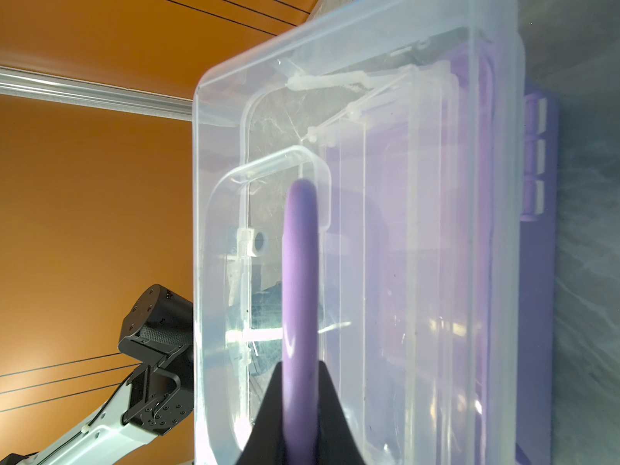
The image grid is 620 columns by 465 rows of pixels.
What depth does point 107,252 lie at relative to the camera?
2.176ft

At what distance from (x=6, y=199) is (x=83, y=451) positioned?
2.019ft

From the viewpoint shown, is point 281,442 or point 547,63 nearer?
point 281,442

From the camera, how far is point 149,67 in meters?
0.579

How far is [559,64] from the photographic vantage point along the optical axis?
0.160 metres

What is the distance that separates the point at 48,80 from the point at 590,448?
3.270ft

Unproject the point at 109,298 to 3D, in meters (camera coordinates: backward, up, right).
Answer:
(-0.662, -0.161, -0.521)

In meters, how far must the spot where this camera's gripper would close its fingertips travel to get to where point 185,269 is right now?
0.736

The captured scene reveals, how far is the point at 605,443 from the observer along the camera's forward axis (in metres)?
0.150

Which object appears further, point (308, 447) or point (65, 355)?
point (65, 355)

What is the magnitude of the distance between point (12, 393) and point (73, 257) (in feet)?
1.008

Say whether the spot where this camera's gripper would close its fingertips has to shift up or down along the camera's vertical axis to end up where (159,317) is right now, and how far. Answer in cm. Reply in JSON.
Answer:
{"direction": "down", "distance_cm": 3.6}

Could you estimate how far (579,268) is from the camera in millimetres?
157

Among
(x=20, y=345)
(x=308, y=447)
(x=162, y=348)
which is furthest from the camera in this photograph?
(x=20, y=345)

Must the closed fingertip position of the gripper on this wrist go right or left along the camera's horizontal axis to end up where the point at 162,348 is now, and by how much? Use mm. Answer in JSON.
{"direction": "left", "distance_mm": 153}

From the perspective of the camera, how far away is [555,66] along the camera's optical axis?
16.1cm

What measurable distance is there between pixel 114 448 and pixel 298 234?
0.400 metres

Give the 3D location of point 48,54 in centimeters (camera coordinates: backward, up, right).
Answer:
(-52.3, 35.4, -55.6)

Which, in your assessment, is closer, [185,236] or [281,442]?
[281,442]

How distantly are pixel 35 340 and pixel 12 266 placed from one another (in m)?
0.172

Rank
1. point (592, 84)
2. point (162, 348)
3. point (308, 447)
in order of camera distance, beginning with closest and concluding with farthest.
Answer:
point (308, 447)
point (592, 84)
point (162, 348)

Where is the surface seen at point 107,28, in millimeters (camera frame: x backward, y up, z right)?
(-463, 357, -379)

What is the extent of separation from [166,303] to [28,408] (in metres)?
0.670

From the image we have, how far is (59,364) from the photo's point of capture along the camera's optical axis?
2.029 ft

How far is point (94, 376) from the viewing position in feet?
2.133

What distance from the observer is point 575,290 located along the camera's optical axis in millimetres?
159

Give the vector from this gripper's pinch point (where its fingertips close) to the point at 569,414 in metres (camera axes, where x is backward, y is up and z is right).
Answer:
(-0.067, -0.052, 0.157)
